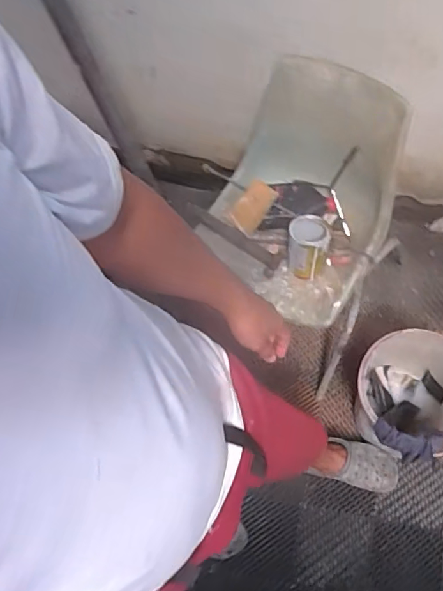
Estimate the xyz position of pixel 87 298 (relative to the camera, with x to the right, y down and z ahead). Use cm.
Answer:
(-6.8, 0.3, 29.4)

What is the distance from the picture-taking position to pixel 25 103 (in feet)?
0.983

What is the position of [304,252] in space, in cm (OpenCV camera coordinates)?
(21.8, -10.0, 123.5)

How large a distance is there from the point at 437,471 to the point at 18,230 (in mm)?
1408

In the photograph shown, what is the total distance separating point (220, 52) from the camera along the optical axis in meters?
1.554

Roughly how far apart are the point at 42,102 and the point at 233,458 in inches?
17.60

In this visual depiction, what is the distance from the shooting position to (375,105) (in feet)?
3.848

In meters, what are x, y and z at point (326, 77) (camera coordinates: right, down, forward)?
(0.268, -0.518, 1.228)

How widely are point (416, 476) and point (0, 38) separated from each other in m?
1.412

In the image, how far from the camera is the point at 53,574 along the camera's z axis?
32.4 cm

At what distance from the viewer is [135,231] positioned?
480 millimetres

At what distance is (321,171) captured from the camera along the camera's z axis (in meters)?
1.374

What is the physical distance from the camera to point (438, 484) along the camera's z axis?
52.33 inches

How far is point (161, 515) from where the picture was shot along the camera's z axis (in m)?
0.393

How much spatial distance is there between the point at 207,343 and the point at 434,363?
0.879 metres

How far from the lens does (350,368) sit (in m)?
1.501
